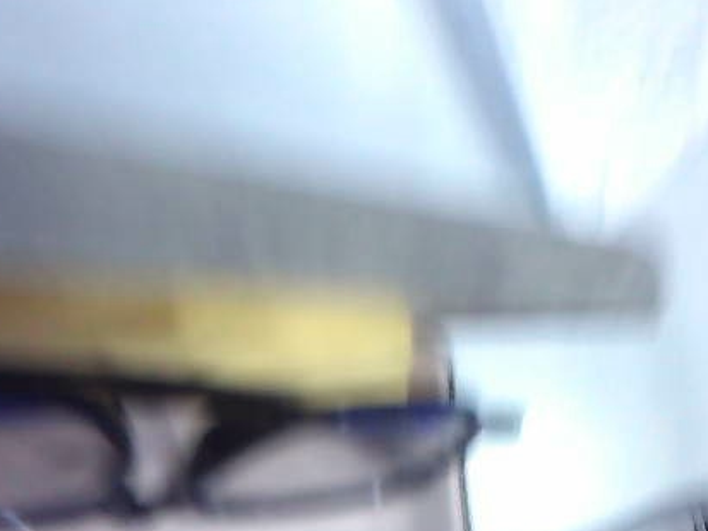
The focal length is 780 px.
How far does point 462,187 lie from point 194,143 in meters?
0.08

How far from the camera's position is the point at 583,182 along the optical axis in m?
0.24

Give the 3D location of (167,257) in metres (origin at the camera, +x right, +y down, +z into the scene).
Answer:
(-0.040, -0.002, 0.168)

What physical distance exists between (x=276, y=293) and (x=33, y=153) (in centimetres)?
6.1

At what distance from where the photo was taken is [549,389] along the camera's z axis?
232mm

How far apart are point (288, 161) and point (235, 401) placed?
5.8 centimetres

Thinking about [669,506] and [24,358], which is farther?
[669,506]

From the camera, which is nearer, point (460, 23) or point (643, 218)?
point (460, 23)

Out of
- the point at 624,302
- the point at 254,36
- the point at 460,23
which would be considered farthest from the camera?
the point at 624,302

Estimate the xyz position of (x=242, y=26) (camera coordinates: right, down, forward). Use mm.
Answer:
(-25, -54, 179)

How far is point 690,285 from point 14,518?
0.730 feet

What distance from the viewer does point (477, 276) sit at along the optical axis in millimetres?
218

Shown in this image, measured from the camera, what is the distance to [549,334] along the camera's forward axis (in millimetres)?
233

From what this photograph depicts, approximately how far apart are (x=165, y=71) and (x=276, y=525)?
10.6 centimetres

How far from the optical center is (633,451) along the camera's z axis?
25.3cm

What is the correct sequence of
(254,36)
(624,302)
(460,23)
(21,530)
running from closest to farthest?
(21,530)
(254,36)
(460,23)
(624,302)

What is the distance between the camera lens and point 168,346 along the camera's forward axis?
167 mm

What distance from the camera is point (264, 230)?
0.18 metres

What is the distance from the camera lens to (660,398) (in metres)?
0.26

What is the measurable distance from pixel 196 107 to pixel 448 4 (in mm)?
80

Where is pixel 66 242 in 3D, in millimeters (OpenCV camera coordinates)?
(-58, -5, 156)

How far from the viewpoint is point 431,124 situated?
8.24 inches

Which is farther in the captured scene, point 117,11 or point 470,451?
point 470,451
